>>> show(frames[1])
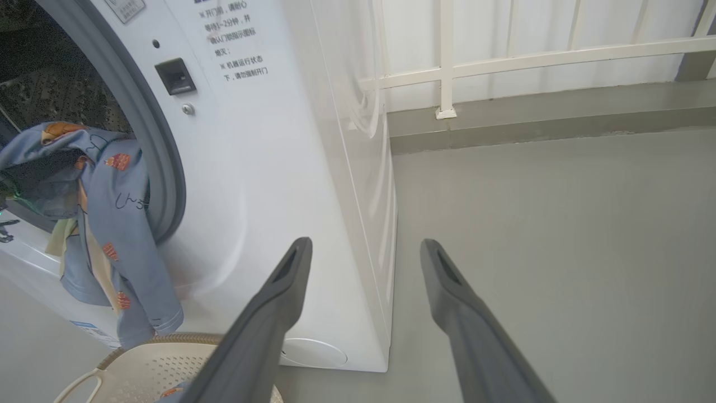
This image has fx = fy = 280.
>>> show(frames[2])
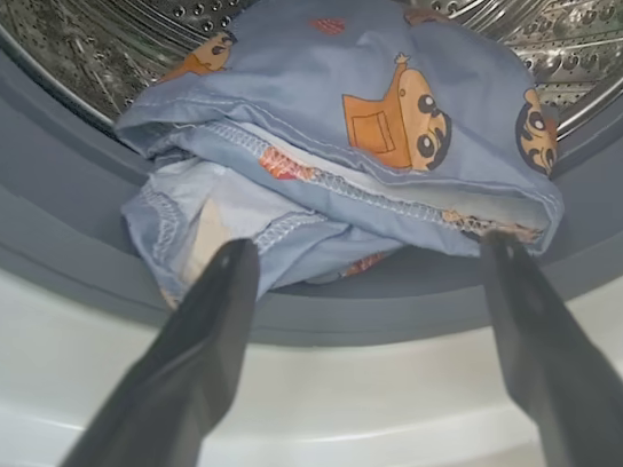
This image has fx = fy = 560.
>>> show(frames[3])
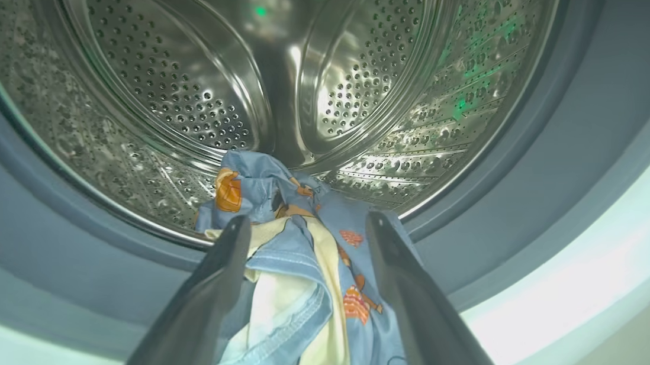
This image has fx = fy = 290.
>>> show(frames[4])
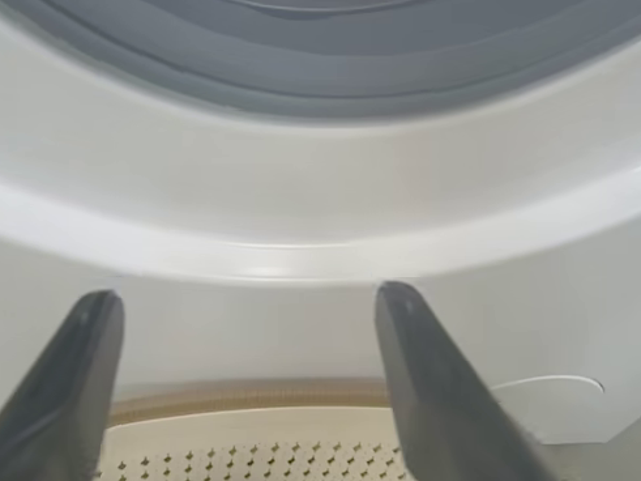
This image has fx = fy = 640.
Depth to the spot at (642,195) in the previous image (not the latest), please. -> 6.5 inches, roughly.
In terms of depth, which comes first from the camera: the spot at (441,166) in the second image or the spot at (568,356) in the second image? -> The spot at (568,356) in the second image is in front.
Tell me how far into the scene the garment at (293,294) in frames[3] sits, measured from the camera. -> Roughly 6.4 inches from the viewpoint.
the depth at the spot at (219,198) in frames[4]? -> 10.4 inches.
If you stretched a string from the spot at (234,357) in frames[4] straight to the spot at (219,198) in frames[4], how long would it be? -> Around 3.9 inches.
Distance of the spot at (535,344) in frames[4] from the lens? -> Maybe 14.4 inches.
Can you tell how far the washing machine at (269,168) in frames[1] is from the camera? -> It's 7.7 inches away.
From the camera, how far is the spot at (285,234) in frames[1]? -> It's roughly 9.3 inches from the lens.
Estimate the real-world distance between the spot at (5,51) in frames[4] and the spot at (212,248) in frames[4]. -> 4.5 inches or so.
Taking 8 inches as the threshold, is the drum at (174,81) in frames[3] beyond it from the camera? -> Yes
